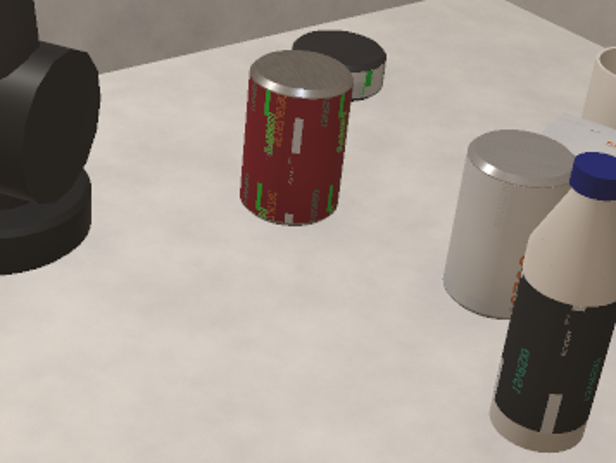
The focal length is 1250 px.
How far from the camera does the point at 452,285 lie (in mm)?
843

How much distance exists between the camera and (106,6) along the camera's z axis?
112.6 cm

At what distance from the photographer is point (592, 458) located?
2.380 feet

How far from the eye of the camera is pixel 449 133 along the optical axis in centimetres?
106.8

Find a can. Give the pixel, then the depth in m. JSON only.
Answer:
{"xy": [501, 215], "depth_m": 0.793}

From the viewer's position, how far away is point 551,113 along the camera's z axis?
1.124 m

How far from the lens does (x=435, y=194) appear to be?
976 millimetres

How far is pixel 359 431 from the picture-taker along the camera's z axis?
0.727 metres
